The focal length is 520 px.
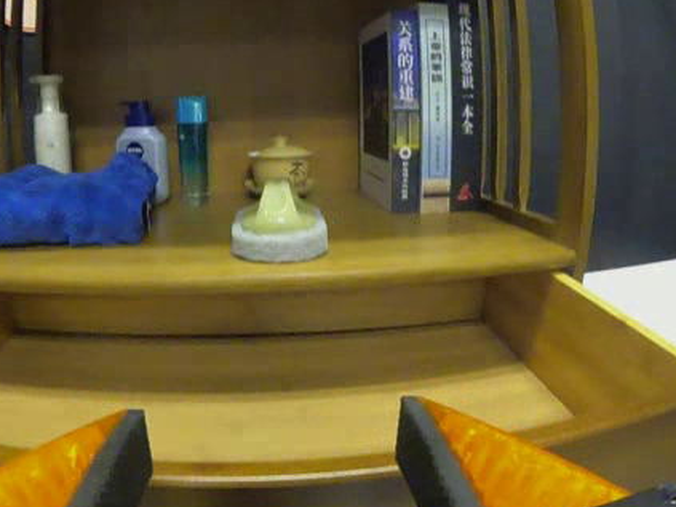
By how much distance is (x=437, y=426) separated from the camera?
0.136 metres

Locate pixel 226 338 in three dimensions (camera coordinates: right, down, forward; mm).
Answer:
(-109, 98, 507)

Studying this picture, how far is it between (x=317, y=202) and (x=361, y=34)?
0.267 m

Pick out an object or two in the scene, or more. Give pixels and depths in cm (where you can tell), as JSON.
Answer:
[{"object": "blue towel", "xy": [56, 205], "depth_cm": 39.2}, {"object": "wooden cabinet", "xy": [560, 90]}, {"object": "white pump bottle", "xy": [50, 122], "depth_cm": 55.0}, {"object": "blue-capped bottle", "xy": [144, 138], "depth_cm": 58.6}, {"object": "drawer", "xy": [256, 410], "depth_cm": 38.9}, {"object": "countertop", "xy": [416, 250], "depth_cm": 42.6}]

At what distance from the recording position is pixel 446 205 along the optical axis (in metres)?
0.576

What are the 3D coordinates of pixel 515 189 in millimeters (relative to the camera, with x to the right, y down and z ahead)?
(179, -70, 502)

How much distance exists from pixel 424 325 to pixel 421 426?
414mm

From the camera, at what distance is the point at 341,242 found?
0.454 m

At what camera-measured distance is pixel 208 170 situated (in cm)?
69.4

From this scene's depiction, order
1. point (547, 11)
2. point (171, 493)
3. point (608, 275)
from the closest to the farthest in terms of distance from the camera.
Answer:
point (171, 493) < point (608, 275) < point (547, 11)

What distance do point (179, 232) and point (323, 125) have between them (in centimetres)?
31.3

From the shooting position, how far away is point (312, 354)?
1.573 ft

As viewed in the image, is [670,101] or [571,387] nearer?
[571,387]

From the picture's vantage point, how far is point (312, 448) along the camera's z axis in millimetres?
344

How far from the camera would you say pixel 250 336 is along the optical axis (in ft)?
1.682

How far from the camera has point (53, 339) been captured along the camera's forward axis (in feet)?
1.545

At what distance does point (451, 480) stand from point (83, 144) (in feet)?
2.289

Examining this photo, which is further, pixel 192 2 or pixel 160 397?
pixel 192 2
